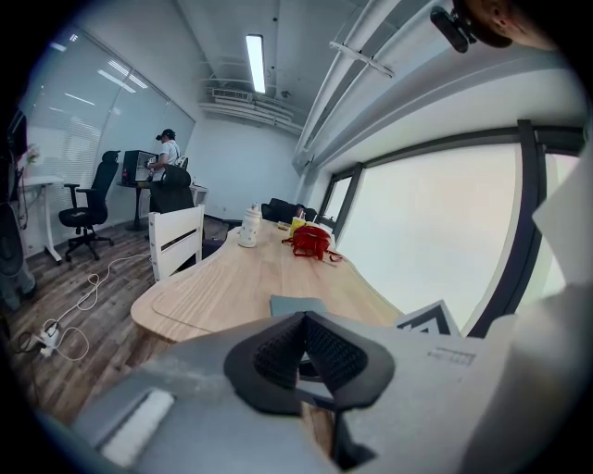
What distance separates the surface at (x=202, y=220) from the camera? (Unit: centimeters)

approximately 62.4 cm

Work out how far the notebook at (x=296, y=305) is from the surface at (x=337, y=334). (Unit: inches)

approximately 10.9 in

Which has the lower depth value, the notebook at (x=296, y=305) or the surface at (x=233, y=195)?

the notebook at (x=296, y=305)

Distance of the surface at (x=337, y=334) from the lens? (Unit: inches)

approximately 2.8 in

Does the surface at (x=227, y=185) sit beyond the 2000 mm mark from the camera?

yep

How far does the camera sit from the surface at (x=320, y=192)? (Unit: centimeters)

approximately 250.0 cm

